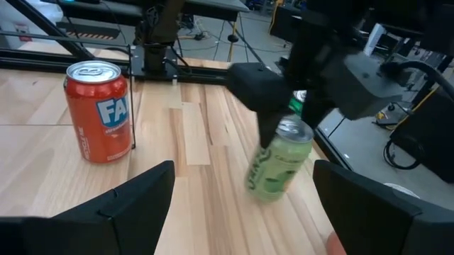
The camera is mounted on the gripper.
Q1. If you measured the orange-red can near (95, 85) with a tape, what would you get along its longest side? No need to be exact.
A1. 126 mm

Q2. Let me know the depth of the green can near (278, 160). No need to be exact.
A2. 289 mm

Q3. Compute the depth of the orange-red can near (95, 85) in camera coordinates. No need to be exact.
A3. 241 mm

